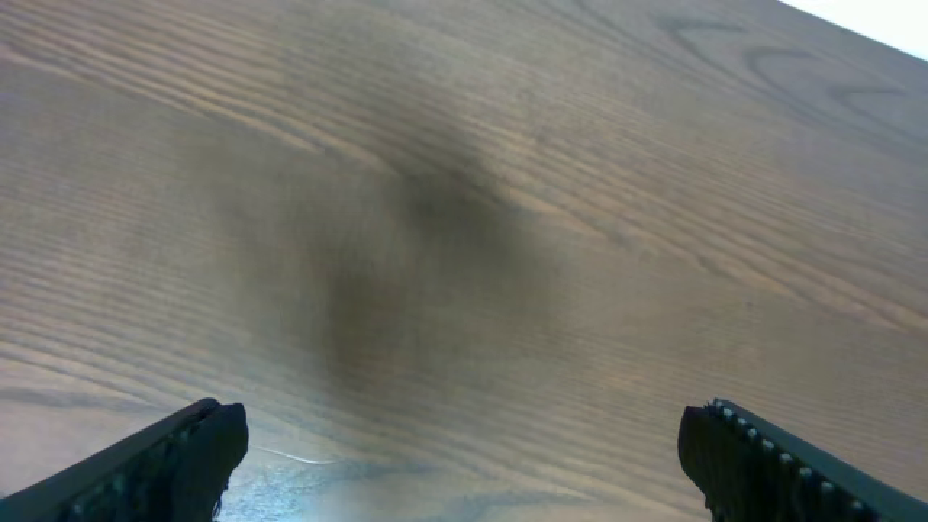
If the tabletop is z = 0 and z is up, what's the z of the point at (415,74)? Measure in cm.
0.0

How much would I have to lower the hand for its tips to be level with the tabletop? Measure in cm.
20.5

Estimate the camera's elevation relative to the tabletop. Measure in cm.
30.3

